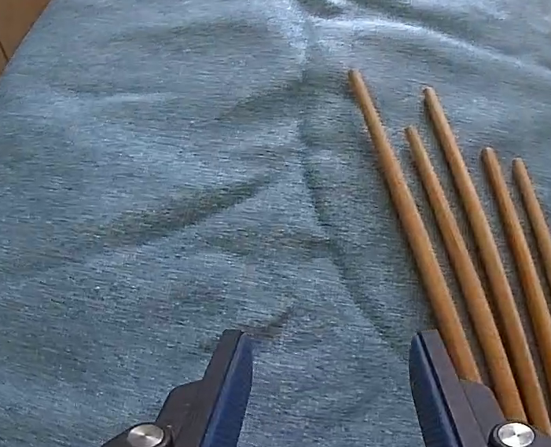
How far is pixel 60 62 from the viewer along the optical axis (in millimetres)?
201

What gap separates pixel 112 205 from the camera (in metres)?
0.174

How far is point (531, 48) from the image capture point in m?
0.233

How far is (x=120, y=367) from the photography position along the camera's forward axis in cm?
15.0

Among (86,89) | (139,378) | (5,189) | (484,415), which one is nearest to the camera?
(484,415)

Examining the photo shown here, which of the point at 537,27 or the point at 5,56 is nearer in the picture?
the point at 537,27

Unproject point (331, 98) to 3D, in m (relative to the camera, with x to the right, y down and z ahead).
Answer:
(0.023, -0.054, 0.202)

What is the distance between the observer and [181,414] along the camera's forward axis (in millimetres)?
88

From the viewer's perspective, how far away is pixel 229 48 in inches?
8.30

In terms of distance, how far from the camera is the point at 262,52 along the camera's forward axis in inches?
8.30

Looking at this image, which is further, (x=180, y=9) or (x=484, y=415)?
(x=180, y=9)

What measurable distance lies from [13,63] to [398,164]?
18.5cm

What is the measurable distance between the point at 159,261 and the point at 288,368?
0.058 meters

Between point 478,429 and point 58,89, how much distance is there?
0.202m

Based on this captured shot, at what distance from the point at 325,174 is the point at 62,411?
130 mm

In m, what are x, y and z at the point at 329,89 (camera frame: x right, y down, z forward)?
(0.023, -0.059, 0.204)

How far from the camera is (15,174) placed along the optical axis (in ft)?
0.575

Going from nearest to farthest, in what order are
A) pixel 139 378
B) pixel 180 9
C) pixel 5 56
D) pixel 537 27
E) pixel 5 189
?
pixel 139 378
pixel 5 189
pixel 180 9
pixel 537 27
pixel 5 56

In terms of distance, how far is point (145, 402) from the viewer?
14.6 cm

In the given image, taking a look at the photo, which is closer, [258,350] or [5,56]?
[258,350]

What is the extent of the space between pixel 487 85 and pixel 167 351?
189 millimetres

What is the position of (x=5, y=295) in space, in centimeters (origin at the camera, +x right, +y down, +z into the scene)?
(-9.9, 2.6, 15.6)

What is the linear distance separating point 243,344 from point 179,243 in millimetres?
67
